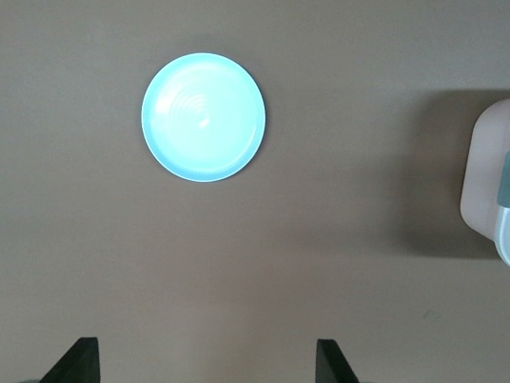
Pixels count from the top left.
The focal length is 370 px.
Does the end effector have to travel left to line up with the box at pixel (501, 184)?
No
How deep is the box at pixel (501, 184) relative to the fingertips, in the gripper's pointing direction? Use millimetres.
271mm
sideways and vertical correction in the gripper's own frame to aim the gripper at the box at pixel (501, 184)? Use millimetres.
Right: 326mm, up: 81mm
